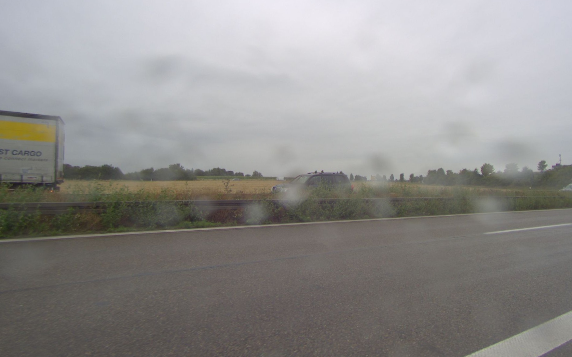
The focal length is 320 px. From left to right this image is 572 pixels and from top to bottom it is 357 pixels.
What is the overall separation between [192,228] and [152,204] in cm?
133

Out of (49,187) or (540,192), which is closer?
(49,187)

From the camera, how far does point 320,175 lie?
13770 millimetres

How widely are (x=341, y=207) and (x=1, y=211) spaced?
10.0 meters

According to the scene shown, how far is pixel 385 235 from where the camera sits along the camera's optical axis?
8.30 meters

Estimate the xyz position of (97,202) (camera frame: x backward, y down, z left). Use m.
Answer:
(-8.59, 0.63, 5.05)

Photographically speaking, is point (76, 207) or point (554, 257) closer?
point (554, 257)

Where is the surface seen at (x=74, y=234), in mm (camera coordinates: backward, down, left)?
(-7730, 1295, 5066)

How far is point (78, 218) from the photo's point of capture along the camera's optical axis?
8.19m

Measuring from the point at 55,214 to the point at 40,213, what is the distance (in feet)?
1.29

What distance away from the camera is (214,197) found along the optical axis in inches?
417

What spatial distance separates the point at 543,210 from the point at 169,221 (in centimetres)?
1877

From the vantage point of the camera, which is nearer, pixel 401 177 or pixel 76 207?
pixel 76 207

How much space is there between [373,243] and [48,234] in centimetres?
762

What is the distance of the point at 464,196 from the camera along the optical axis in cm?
1649

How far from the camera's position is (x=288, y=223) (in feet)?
35.4

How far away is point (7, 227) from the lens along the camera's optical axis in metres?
7.54

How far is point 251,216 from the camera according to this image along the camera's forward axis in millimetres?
10307

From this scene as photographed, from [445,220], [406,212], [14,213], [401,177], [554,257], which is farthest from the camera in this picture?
[401,177]

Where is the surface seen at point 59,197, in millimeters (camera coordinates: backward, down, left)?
(-8759, 497, 6177)

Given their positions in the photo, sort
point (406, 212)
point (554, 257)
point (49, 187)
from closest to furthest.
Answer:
point (554, 257)
point (49, 187)
point (406, 212)

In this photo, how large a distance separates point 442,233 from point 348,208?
399 centimetres

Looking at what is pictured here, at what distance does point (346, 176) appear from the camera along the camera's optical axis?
14527 mm
